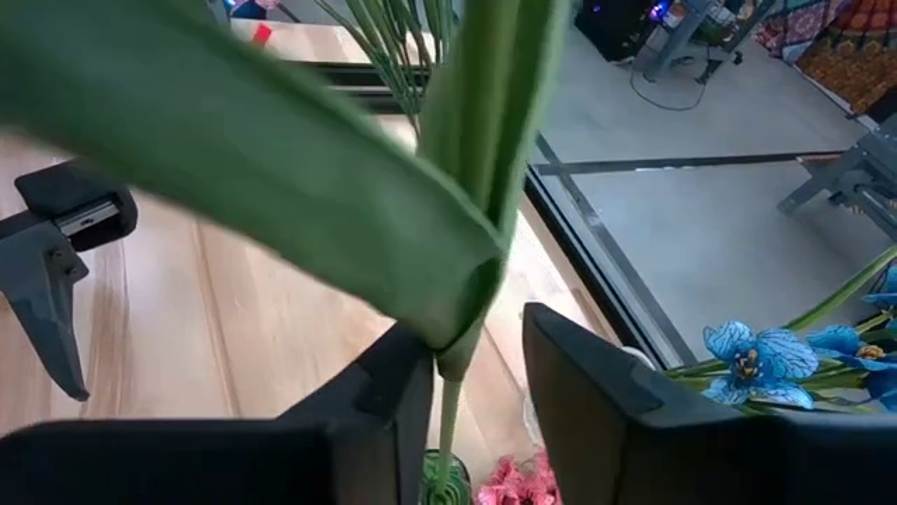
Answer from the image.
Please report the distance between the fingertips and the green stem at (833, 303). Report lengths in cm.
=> 20.0 centimetres
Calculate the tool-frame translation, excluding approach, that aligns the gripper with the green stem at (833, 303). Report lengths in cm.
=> 17.1 centimetres to the right, 4.3 centimetres down
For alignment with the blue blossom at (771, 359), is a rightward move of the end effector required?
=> Yes
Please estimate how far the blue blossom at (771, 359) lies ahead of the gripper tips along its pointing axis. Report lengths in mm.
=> 22 millimetres
